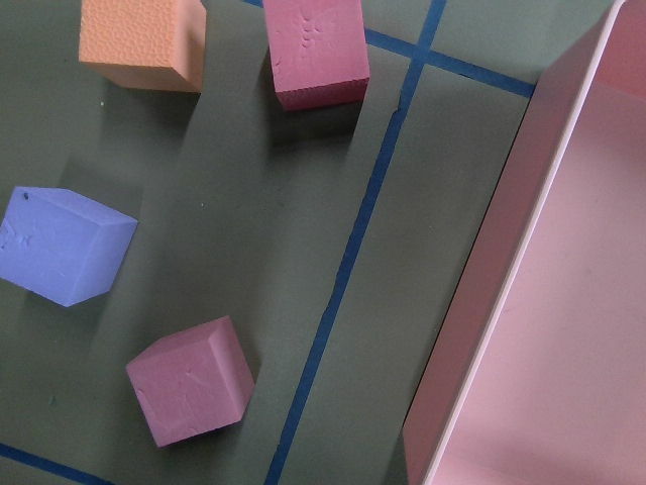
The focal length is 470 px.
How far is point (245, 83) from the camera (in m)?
0.346
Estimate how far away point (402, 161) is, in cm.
34.7
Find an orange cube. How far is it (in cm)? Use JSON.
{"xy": [144, 44], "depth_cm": 28.7}
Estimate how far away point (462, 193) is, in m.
0.348
